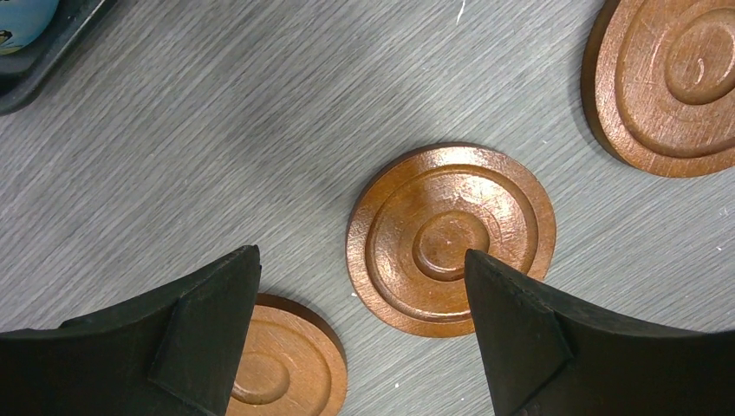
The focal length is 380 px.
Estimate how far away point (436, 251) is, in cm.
20.0
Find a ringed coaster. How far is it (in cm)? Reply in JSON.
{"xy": [292, 370], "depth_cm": 22.1}
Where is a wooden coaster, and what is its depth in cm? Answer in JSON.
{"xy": [455, 199], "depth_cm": 18.7}
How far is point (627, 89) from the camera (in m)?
0.17
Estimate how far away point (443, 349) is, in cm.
23.0
